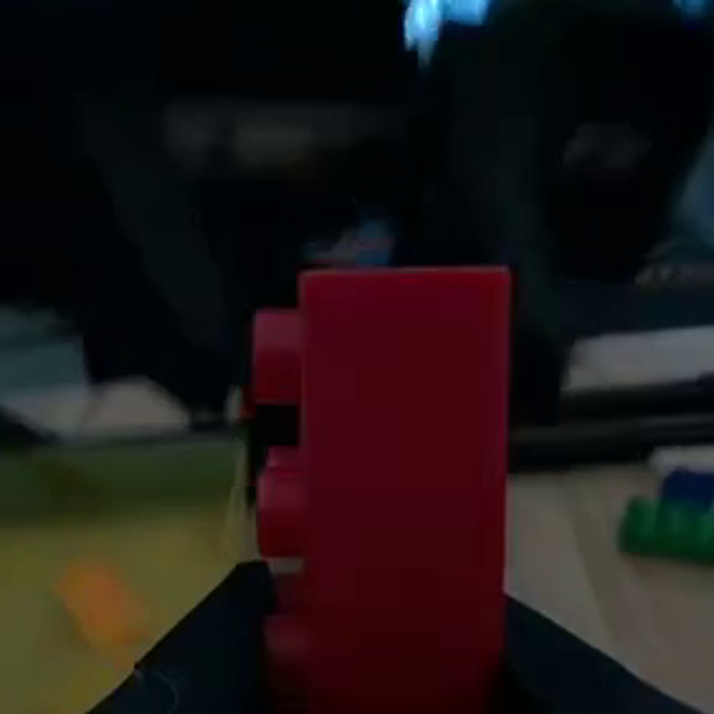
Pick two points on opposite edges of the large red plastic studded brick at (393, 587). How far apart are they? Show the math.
Actual span ≈ 1.9 cm
Edge pixels: (300, 587), (502, 589)
Span in the image = sqrt((502 - 300)^2 + (589 - 587)^2) = 202 px
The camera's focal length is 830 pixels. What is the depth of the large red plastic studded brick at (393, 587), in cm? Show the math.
Distance = focal length * actual span / span in the image = 830 * 1.9 / 202 = 7.8 cm
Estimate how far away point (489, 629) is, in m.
0.079
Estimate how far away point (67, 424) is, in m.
0.703
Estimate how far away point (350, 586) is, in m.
0.078
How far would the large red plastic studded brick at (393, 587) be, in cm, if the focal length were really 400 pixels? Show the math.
Distance = focal length * actual span / span in the image = 400 * 1.9 / 202 = 3.8 cm
